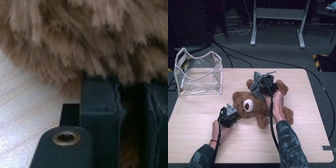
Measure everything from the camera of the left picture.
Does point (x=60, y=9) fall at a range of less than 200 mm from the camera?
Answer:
Yes.
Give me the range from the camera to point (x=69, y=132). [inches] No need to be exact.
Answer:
3
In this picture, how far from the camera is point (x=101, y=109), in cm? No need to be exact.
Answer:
8
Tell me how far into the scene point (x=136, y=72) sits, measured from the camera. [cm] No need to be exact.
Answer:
9
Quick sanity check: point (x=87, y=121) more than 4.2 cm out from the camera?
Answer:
Yes.
